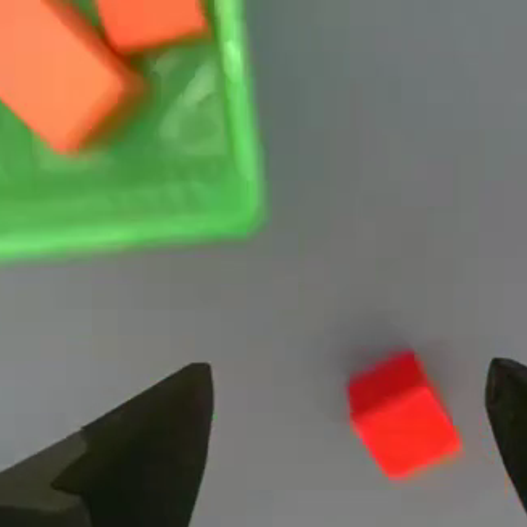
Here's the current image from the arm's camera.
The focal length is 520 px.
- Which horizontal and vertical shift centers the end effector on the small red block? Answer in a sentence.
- The lateral and vertical move bringing the gripper in line with the small red block is 2.4 centimeters right and 4.9 centimeters down.
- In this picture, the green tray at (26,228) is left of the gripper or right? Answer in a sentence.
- To center on the green tray, the arm must translate left.
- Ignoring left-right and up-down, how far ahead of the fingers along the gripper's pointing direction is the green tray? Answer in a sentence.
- Along the gripper's pointing direction, the green tray lies ahead of the fingertips by 4.5 centimeters.
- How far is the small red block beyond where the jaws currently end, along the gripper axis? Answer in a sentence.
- Moving straight along its axis, the tool tip reaches the level of the small red block after 6.6 centimeters.
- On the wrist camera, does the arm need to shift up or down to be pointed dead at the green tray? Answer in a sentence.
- Seen from the hand camera, aiming at the green tray calls for a shift up.
